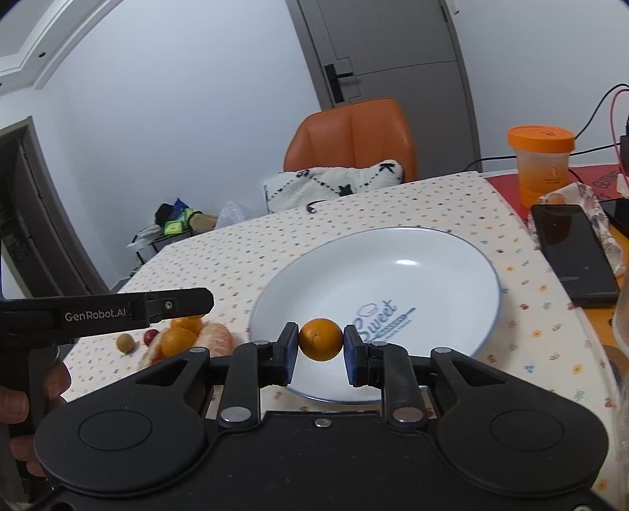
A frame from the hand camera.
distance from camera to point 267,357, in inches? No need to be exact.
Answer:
approx. 4 in
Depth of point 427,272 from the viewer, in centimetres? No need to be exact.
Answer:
approx. 27 cm
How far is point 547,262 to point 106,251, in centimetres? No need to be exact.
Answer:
approx. 310 cm
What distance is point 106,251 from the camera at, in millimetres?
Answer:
approx. 2278 mm
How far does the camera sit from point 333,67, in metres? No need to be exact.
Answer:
approx. 1.40 m
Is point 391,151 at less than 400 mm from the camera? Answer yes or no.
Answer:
no
